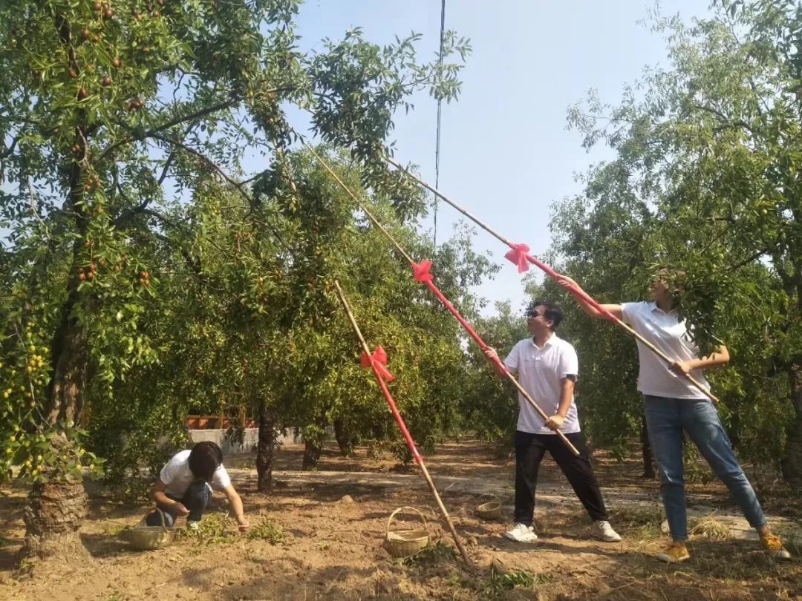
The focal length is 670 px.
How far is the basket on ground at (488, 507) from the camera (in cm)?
613.3
